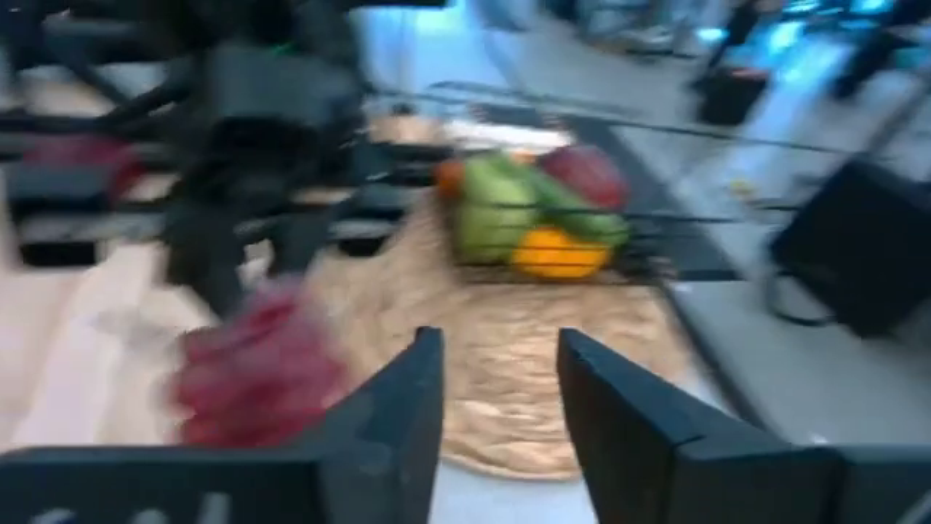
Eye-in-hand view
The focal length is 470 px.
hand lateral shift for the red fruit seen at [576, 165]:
Right by 10.5 centimeters
